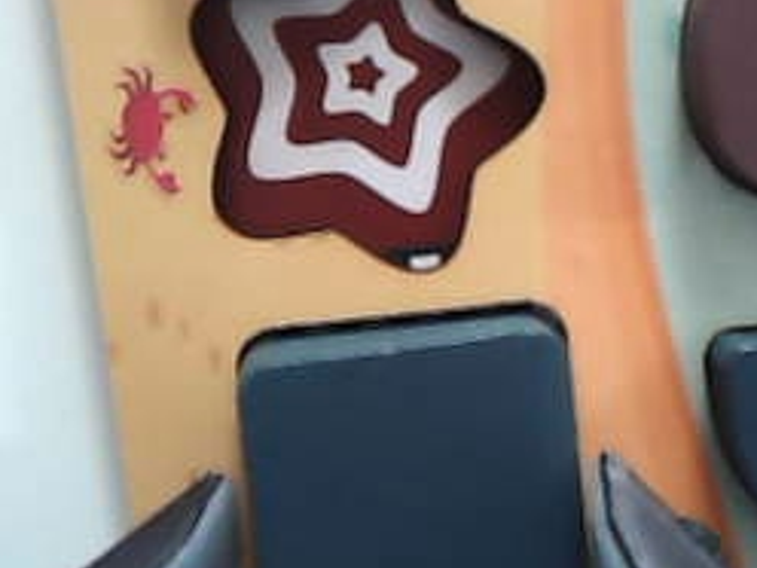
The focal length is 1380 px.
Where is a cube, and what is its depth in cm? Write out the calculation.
Position in the image: (413, 490)
Endpoints: (248, 510), (579, 474)
Apparent size = √((579 - 248)² + (510 - 474)²) = 333 px
Real size ≈ 3.0 cm
Depth = focal length × real size / apparent size = 1380 × 3.0 / 333 = 12.4 cm
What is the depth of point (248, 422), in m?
0.127
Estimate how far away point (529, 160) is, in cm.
13.8
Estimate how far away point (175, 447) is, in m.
0.141
